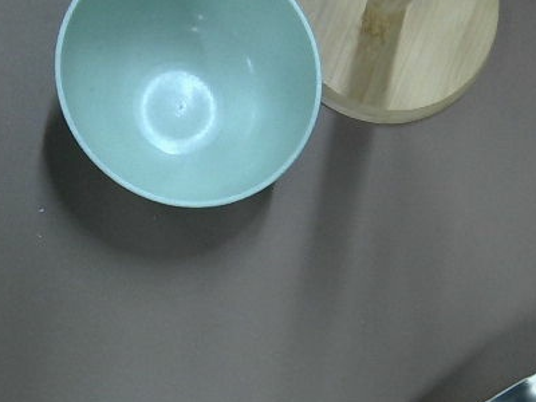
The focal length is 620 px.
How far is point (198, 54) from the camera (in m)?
0.36
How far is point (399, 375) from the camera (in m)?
0.38
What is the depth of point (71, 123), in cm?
30.1
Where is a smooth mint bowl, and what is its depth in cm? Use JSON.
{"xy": [189, 78], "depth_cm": 36.1}
